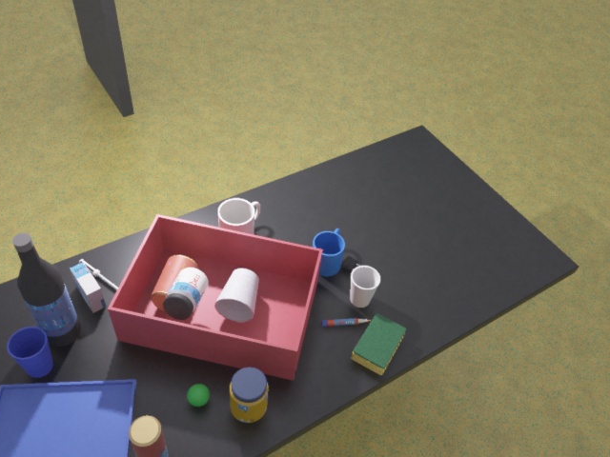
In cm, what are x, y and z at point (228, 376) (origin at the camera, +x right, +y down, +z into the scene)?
(-15.7, 30.4, 121.4)

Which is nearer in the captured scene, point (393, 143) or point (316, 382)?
point (316, 382)

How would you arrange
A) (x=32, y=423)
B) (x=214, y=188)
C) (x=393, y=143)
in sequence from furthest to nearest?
(x=214, y=188) > (x=393, y=143) > (x=32, y=423)

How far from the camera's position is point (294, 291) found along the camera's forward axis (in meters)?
1.362

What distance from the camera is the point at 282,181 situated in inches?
63.02

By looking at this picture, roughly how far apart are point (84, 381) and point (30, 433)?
131 millimetres

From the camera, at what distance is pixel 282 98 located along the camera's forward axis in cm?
283.3

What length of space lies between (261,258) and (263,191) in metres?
0.268

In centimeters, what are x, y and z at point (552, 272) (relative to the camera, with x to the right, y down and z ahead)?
(61.6, 11.0, 146.3)

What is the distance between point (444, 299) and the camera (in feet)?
4.540

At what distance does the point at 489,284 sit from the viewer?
1424 mm

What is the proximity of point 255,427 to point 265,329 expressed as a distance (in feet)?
0.717

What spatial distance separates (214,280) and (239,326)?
136 mm

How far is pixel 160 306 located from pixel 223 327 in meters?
0.144

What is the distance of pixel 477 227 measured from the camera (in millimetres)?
1545

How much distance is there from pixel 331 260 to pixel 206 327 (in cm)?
31.6

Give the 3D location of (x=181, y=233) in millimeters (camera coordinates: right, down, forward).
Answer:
(-282, 12, 1353)

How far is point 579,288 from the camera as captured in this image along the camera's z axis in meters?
2.210

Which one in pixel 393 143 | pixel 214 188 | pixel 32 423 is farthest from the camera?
pixel 214 188

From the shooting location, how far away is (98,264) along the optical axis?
4.508ft

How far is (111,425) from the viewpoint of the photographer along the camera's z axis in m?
1.127

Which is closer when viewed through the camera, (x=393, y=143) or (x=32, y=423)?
(x=32, y=423)
